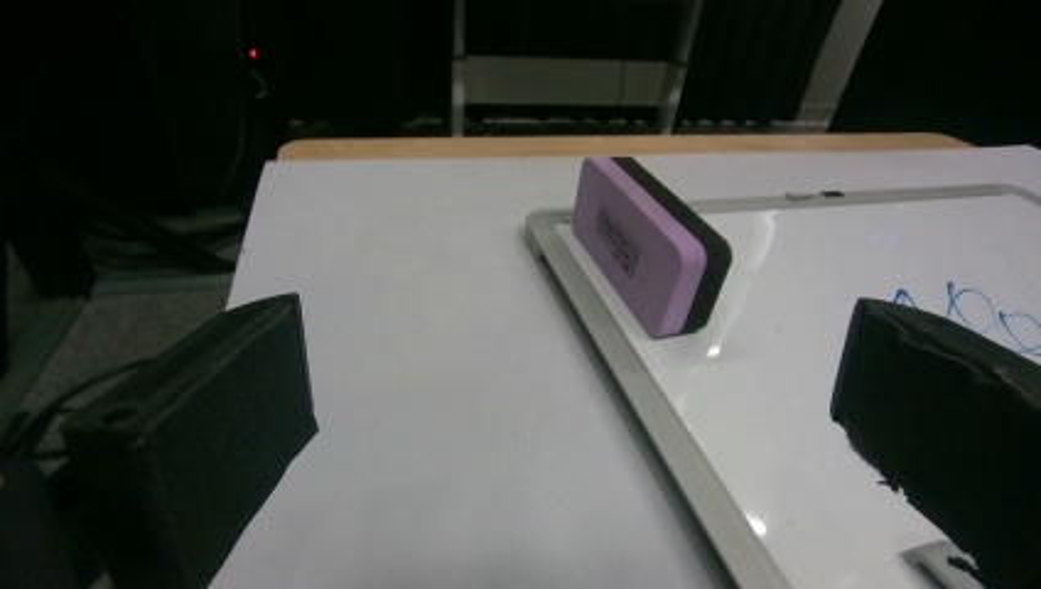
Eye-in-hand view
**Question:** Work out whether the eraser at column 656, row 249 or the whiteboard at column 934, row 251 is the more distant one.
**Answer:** whiteboard

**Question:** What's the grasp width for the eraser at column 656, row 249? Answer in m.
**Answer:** 0.055

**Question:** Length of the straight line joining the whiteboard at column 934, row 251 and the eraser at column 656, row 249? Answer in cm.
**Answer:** 24.2

